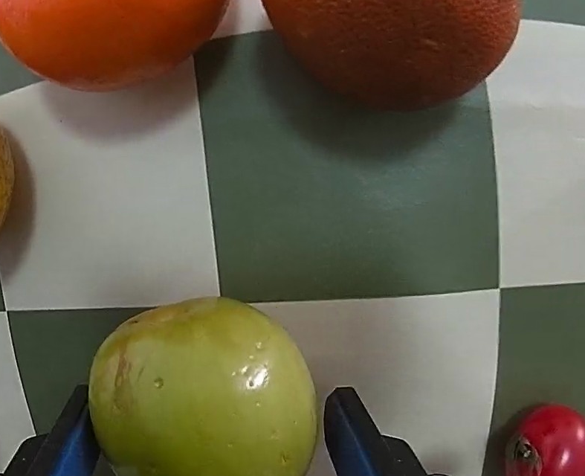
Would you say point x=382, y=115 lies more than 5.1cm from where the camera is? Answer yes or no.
yes

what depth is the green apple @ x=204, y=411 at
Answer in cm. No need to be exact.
roughly 8cm

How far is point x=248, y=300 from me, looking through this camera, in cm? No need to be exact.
roughly 13cm

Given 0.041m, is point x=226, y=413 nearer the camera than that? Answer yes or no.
no

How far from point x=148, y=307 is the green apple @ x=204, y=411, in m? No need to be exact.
roughly 0.06m

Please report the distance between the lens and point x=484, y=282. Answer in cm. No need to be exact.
roughly 12cm

